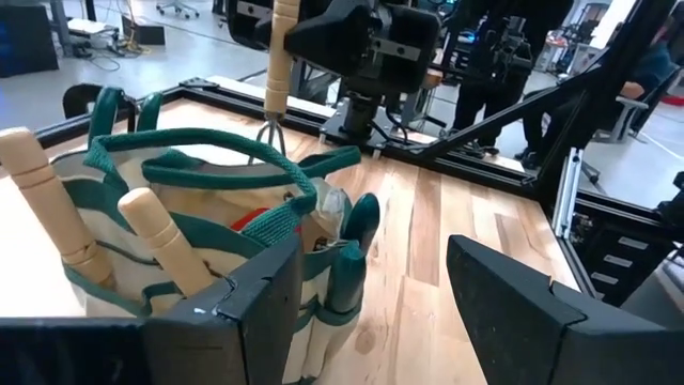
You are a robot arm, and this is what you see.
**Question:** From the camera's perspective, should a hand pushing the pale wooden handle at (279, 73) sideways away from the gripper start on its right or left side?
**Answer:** Right.

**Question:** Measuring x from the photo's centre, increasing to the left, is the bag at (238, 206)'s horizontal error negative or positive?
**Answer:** Positive.

